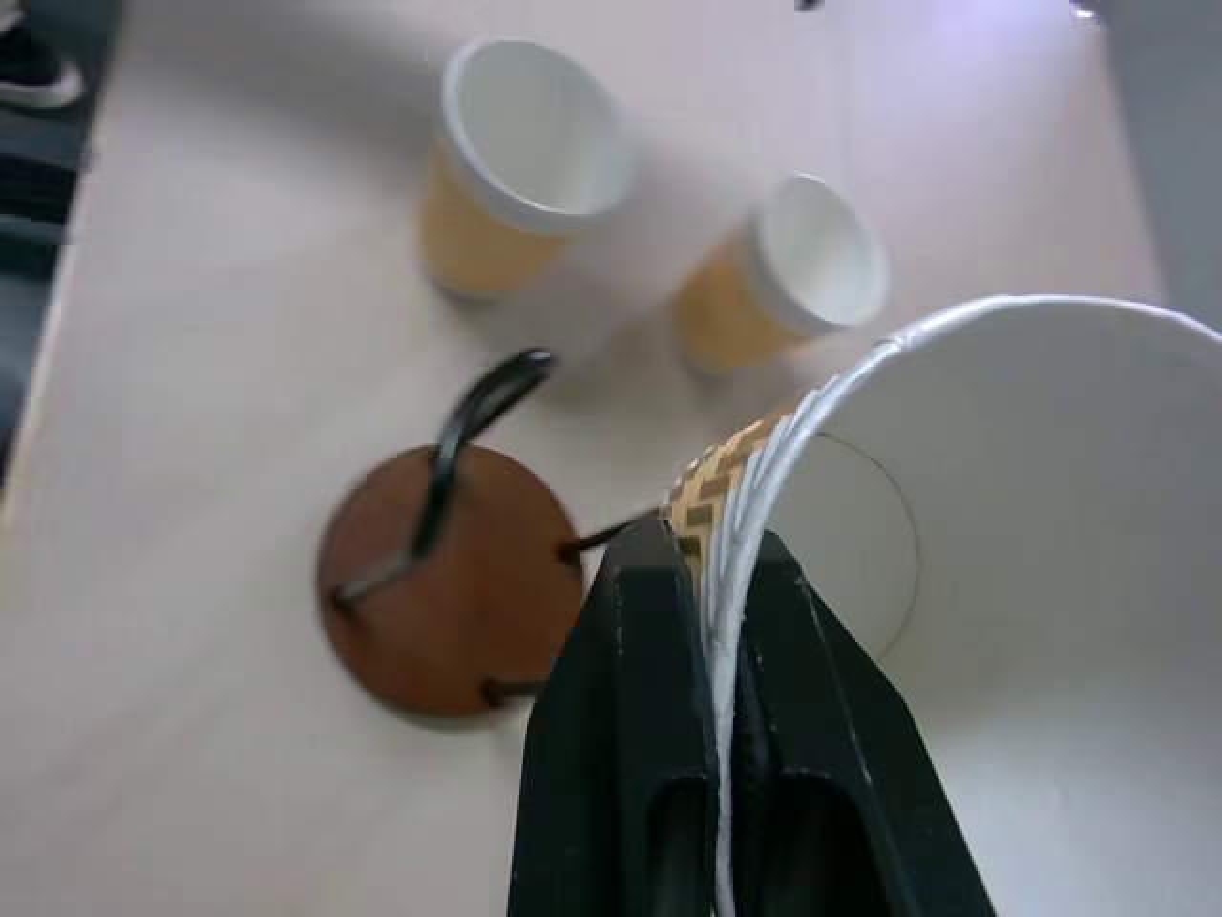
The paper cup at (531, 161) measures 2.9 inches across.
